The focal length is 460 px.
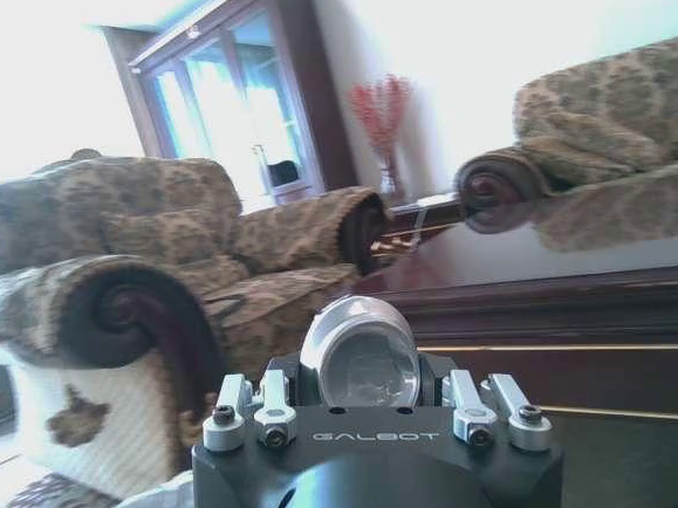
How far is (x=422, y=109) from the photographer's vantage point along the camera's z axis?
2736 mm

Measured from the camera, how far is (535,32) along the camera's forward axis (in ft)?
7.574

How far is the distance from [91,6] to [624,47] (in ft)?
10.647

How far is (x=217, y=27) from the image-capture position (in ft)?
9.570

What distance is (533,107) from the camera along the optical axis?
213.4cm

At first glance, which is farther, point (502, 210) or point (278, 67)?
point (278, 67)

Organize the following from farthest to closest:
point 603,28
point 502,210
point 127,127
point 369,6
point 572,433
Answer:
point 127,127, point 369,6, point 603,28, point 502,210, point 572,433

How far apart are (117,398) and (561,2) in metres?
2.511

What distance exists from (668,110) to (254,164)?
7.370ft

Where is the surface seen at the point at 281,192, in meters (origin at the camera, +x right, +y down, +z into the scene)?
(-0.376, -0.398, 2.994)

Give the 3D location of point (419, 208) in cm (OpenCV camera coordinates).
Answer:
(35.2, -19.6, 201.4)

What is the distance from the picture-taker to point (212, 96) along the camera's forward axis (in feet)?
10.376

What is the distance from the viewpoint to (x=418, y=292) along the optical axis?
658 millimetres

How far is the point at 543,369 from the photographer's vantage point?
60.6cm

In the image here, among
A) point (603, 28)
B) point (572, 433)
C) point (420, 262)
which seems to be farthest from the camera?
point (603, 28)

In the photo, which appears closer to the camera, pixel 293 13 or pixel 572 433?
pixel 572 433

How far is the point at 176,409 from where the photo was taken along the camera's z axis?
952mm

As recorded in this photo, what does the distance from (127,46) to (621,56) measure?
336.7 cm

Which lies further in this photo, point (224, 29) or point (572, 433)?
point (224, 29)

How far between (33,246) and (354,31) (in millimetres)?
2289

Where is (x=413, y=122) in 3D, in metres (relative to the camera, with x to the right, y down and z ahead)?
(0.451, -0.795, 2.782)

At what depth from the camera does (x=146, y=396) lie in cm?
96.4

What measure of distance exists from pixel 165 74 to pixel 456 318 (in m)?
3.342
